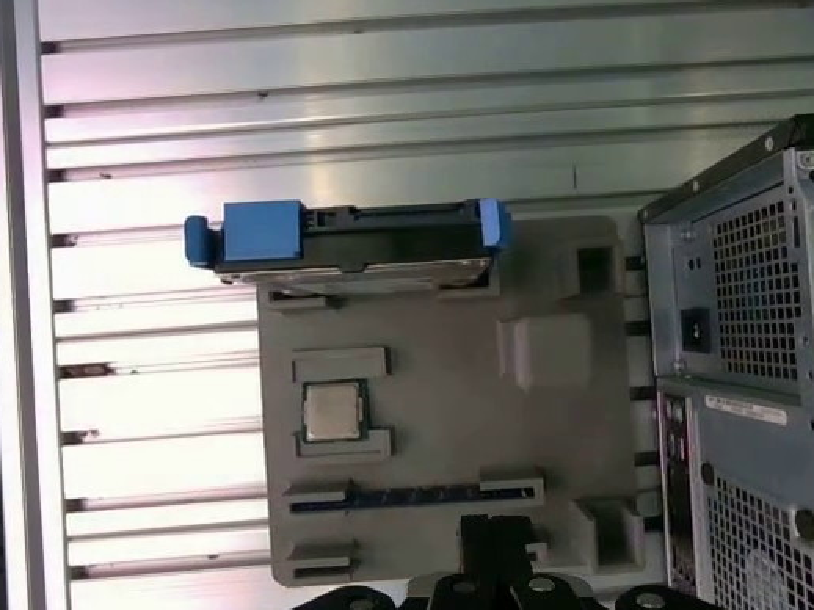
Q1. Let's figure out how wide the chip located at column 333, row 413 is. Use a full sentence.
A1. The chip located at column 333, row 413 is approximately 3.6cm in width.

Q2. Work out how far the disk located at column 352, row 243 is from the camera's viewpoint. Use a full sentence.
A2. The disk located at column 352, row 243 lies at roughly 22.4cm from the camera.

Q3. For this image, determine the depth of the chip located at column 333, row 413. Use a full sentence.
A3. The estimated depth of the chip located at column 333, row 413 from the camera is 35.8cm.

